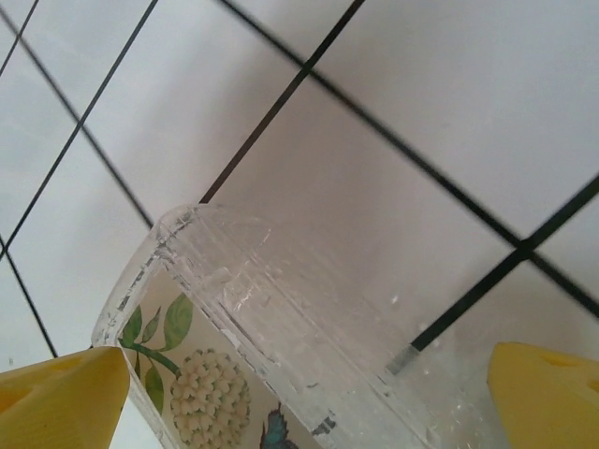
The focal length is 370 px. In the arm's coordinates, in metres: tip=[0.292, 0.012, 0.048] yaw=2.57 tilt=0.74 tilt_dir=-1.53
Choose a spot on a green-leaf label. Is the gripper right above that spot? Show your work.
Green-leaf label: at (178, 318)
Spot straight below the gripper: (355, 341)
Gap right in the picture: about -0.037 m
Gap up in the picture: about 0.012 m
Picture right, in the arm's axes = (cos(yaw), sin(yaw)) = (cos(2.57), sin(2.57)) = (-0.841, 0.541)
Picture up, in the arm's axes = (-sin(yaw), cos(yaw)) = (-0.541, -0.841)
Move = gap right * picture right + gap up * picture up = -0.037 * (-0.841, 0.541) + 0.012 * (-0.541, -0.841) = (0.025, -0.030) m
Target = tip + move = (0.292, 0.012) + (0.025, -0.030) = (0.317, -0.018) m
Length of the move = sqrt(0.025^2 + (-0.030)^2) = 0.039 m
Lined up (within 0.02 m)? 0.039 >= 0.02, so no
